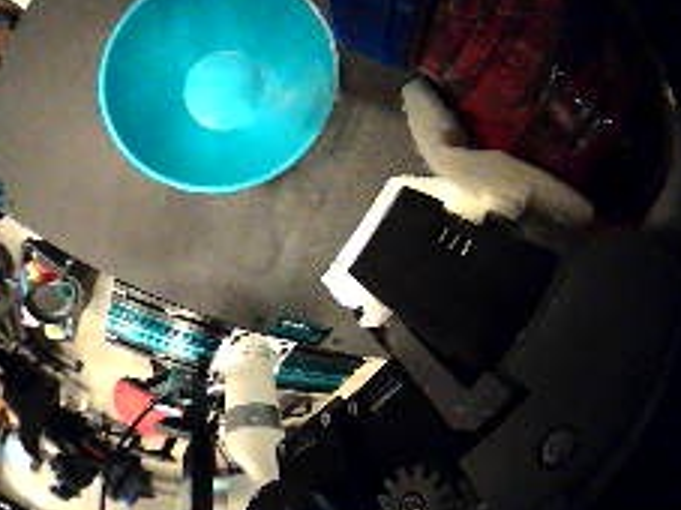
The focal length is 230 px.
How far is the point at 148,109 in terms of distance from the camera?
115mm

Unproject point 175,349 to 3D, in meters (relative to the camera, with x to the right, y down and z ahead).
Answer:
(-0.333, 0.216, 0.398)

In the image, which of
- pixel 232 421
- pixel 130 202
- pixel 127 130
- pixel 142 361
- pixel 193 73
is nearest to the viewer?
pixel 127 130

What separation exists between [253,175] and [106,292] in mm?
1897

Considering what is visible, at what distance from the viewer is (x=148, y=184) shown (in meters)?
0.178

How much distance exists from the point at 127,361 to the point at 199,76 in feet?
7.916

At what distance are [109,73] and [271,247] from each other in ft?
0.740

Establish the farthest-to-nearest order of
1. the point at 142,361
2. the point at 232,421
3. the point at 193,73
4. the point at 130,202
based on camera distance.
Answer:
the point at 142,361 > the point at 232,421 > the point at 130,202 > the point at 193,73

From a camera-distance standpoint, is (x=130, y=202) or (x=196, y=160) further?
(x=130, y=202)

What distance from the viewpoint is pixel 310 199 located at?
245 mm

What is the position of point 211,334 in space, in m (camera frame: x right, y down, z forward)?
(-0.240, 0.163, 0.398)

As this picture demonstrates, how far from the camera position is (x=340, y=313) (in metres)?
0.323

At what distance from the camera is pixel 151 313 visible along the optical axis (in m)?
0.333

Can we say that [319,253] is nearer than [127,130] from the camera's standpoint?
No

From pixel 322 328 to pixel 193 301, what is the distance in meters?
0.177

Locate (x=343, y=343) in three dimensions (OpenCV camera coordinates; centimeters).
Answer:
(0.9, 13.5, 35.3)

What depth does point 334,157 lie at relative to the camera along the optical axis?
23.4 cm

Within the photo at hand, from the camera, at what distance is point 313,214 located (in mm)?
253

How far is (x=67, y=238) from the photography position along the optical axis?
0.157 metres

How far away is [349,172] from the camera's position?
0.246 m

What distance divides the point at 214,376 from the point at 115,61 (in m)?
0.607

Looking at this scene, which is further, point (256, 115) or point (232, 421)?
point (232, 421)

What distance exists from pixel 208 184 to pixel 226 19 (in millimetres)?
152
